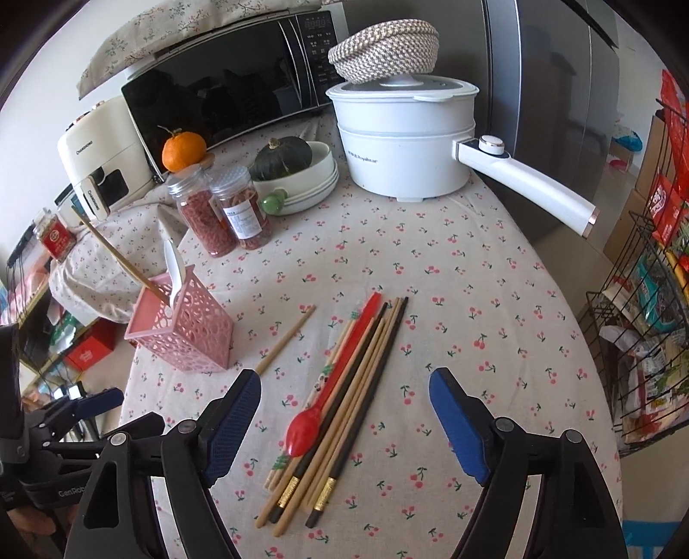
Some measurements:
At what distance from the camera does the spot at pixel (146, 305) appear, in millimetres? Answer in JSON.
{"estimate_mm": 225}

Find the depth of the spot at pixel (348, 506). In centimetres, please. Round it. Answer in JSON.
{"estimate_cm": 17}

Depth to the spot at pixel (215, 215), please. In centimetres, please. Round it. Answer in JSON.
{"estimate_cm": 33}

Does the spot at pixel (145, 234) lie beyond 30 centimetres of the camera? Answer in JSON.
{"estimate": true}

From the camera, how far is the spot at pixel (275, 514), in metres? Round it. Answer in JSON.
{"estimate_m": 0.17}

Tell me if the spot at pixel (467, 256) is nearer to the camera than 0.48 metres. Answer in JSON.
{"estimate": true}

